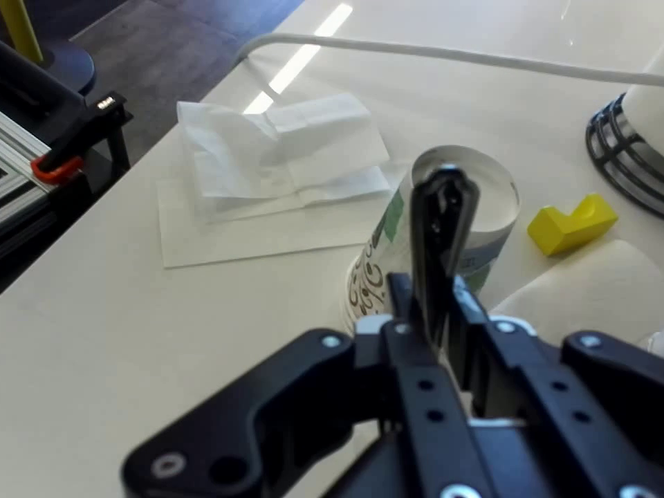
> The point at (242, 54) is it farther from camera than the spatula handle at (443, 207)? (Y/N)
Y.
